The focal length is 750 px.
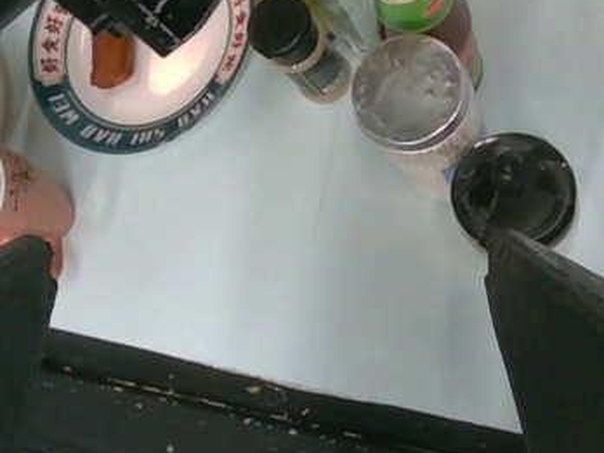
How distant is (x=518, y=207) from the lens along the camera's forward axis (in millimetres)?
370

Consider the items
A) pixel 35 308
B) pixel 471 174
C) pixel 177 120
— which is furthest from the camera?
pixel 177 120

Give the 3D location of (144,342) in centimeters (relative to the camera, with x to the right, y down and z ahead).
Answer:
(-11.6, 8.4, 55.2)

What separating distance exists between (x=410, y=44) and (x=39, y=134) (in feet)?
1.20

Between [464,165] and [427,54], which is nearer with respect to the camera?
[427,54]

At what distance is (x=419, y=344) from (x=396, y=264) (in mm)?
53

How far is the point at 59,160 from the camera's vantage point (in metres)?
0.60

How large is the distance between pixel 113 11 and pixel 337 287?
290 mm

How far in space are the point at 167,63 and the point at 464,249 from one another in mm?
266

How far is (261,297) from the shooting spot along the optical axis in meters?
0.53

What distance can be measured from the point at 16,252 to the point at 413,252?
1.285 feet

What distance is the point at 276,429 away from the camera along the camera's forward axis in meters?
0.51

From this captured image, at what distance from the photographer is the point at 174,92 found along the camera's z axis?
1.853 ft

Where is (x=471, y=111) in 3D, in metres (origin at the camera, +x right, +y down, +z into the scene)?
(0.085, -0.058, 0.376)

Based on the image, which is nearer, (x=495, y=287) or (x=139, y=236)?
(x=495, y=287)

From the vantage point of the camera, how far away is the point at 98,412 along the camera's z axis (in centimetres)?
55.1

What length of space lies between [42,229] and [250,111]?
0.574 feet

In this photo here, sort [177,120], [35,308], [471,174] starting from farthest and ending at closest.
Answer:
1. [177,120]
2. [471,174]
3. [35,308]

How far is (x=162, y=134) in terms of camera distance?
550mm

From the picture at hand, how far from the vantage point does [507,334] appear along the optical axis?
139 mm

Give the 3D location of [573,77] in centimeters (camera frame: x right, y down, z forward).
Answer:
(17.5, -9.7, 48.3)

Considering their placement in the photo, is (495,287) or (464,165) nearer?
(495,287)

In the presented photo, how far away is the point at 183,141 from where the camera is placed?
564 mm
